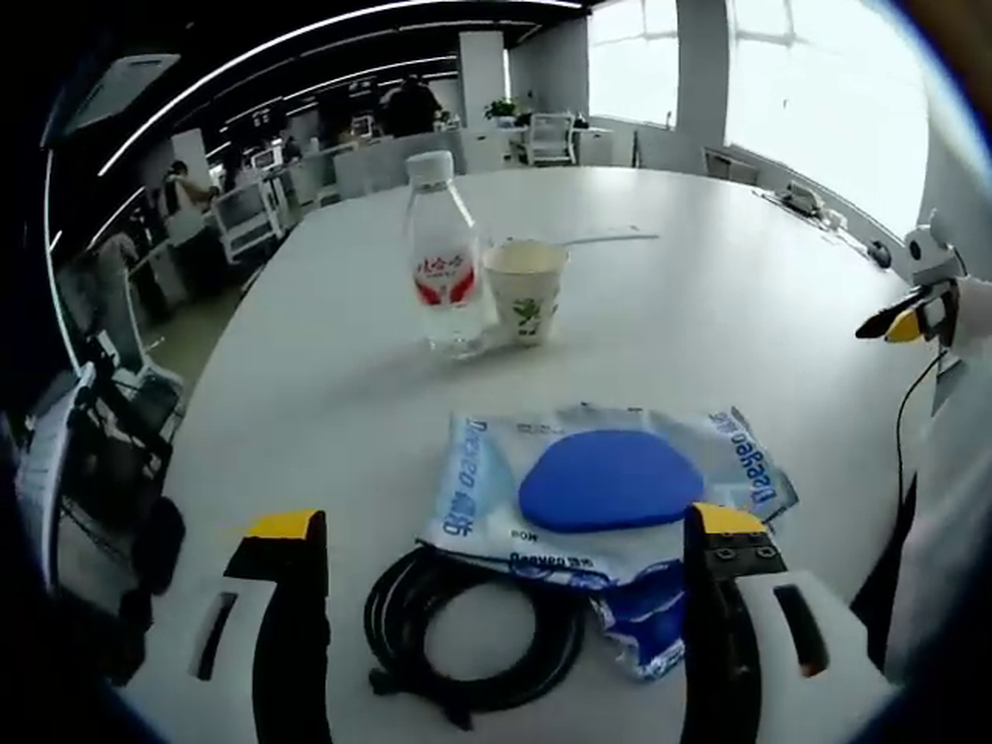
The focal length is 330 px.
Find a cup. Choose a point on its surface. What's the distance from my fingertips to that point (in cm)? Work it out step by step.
Where the fingertips would meet: at (498, 494), depth ≈ 12.4 cm
Cup: at (521, 316), depth ≈ 27.5 cm
Forward = object depth − fingertip depth = 27.5 − 12.4 = 15.1 cm
Right of the fingertips ≈ 1.6 cm
Down from the fingertips ≈ -9.4 cm
Distance = √(forward² + right² + down²) = √(15.1² + 1.6² + (-9.4)²) = 17.9 cm
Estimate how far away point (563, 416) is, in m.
0.230
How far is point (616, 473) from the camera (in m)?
0.178
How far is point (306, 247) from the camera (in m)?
0.562
